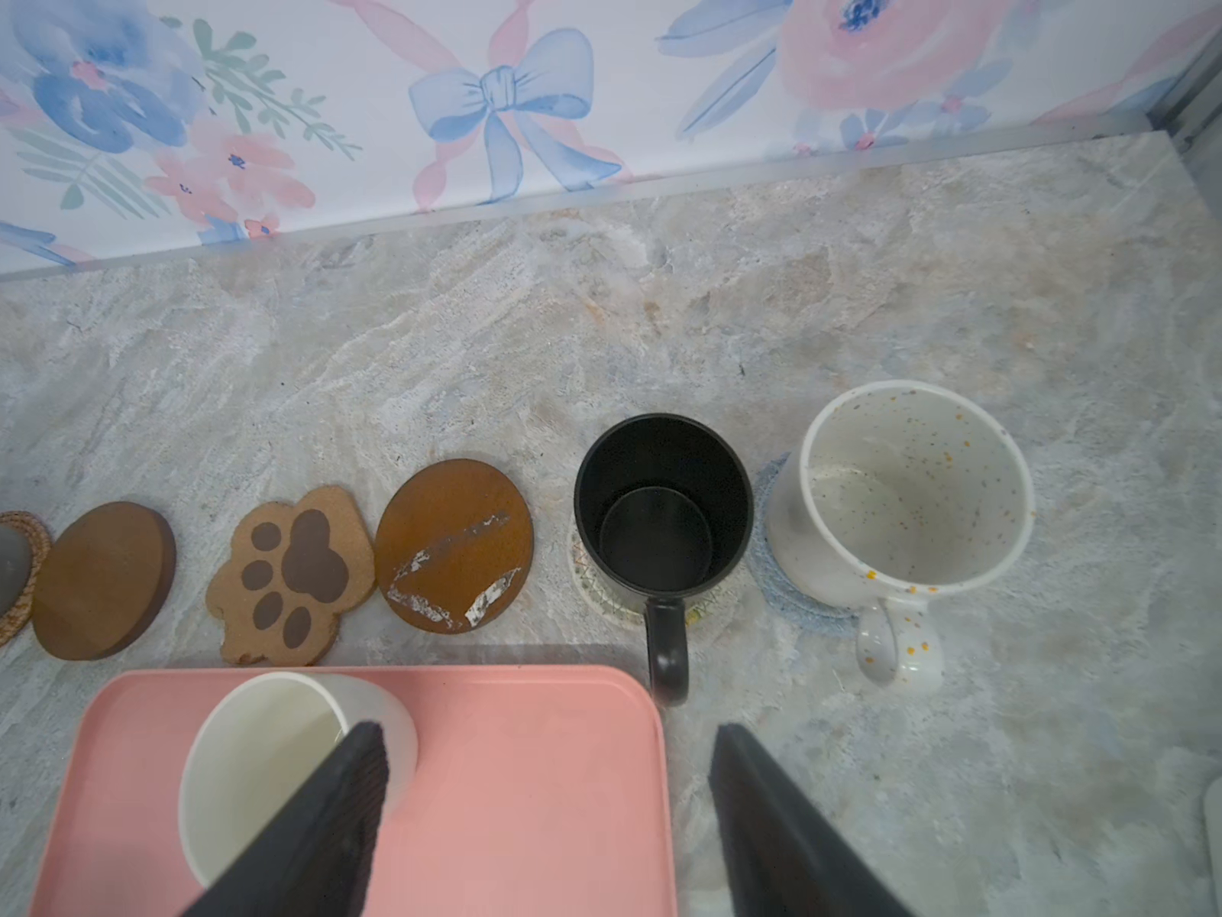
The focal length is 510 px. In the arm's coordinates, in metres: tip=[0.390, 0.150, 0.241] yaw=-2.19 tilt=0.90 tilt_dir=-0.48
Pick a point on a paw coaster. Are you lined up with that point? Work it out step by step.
Paw coaster: at (289, 579)
Going straight down, the gripper lands at: (621, 721)
Error right in the image ≈ -0.233 m
Error up in the image ≈ 0.082 m
Image right, in the arm's axes = (cos(yaw), sin(yaw)) = (cos(-2.19), sin(-2.19)) = (-0.580, -0.814)
Image up, in the arm's axes = (-sin(yaw), cos(yaw)) = (0.814, -0.580)
Move = error right × image right + error up × image up = -0.233 × (-0.580, -0.814) + 0.082 × (0.814, -0.580) = (0.202, 0.142) m
New position = tip + move = (0.390, 0.150) + (0.202, 0.142) = (0.592, 0.292) m
Length of the move = √(0.202² + 0.142²) = 0.247 m
Lined up (within 0.02 m)? 0.247 ≥ 0.02, so no
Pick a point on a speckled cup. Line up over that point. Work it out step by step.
Speckled cup: at (908, 509)
Going straight down, the gripper lands at: (621, 721)
Error right in the image ≈ 0.171 m
Error up in the image ≈ 0.106 m
Image right, in the arm's axes = (cos(yaw), sin(yaw)) = (cos(-2.19), sin(-2.19)) = (-0.580, -0.814)
Image up, in the arm's axes = (-sin(yaw), cos(yaw)) = (0.814, -0.580)
Move = error right × image right + error up × image up = 0.171 × (-0.580, -0.814) + 0.106 × (0.814, -0.580) = (-0.013, -0.201) m
New position = tip + move = (0.390, 0.150) + (-0.013, -0.201) = (0.377, -0.051) m
Length of the move = √((-0.013)² + (-0.201)²) = 0.201 m
Lined up already (within 0.02 m)? 0.201 ≥ 0.02, so no
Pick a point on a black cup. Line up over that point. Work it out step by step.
Black cup: at (664, 509)
Going straight down, the gripper lands at: (621, 721)
Error right in the image ≈ 0.032 m
Error up in the image ≈ 0.115 m
Image right, in the arm's axes = (cos(yaw), sin(yaw)) = (cos(-2.19), sin(-2.19)) = (-0.580, -0.814)
Image up, in the arm's axes = (-sin(yaw), cos(yaw)) = (0.814, -0.580)
Move = error right × image right + error up × image up = 0.032 × (-0.580, -0.814) + 0.115 × (0.814, -0.580) = (0.075, -0.093) m
New position = tip + move = (0.390, 0.150) + (0.075, -0.093) = (0.465, 0.057) m
Length of the move = √(0.075² + (-0.093)²) = 0.119 m
Lined up already (within 0.02 m)? 0.119 ≥ 0.02, so no
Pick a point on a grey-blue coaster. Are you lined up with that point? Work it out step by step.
Grey-blue coaster: at (804, 609)
Going straight down, the gripper lands at: (621, 721)
Error right in the image ≈ 0.111 m
Error up in the image ≈ 0.057 m
Image right, in the arm's axes = (cos(yaw), sin(yaw)) = (cos(-2.19), sin(-2.19)) = (-0.580, -0.814)
Image up, in the arm's axes = (-sin(yaw), cos(yaw)) = (0.814, -0.580)
Move = error right × image right + error up × image up = 0.111 × (-0.580, -0.814) + 0.057 × (0.814, -0.580) = (-0.018, -0.123) m
New position = tip + move = (0.390, 0.150) + (-0.018, -0.123) = (0.372, 0.027) m
Length of the move = √((-0.018)² + (-0.123)²) = 0.124 m
Lined up (within 0.02 m)? 0.124 ≥ 0.02, so no
